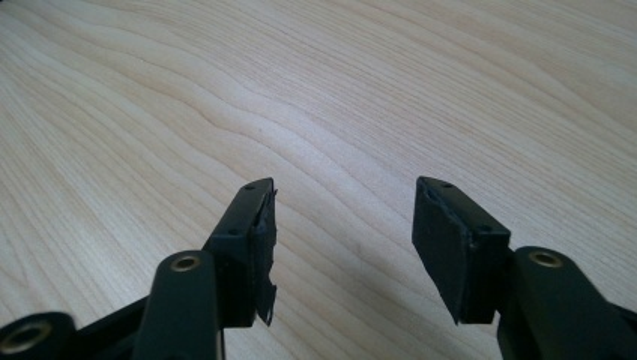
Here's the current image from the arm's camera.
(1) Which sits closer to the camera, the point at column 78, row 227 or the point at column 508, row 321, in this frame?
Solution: Looks like the point at column 508, row 321.
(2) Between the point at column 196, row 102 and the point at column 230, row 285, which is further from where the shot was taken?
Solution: Farther: the point at column 196, row 102
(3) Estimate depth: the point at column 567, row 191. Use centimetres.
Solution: The point at column 567, row 191 sits about 13.8 centimeters away.
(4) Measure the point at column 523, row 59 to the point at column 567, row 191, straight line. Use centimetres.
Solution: 7.5 centimeters
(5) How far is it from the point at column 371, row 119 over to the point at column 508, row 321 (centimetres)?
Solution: Best guess: 11.3 centimeters.
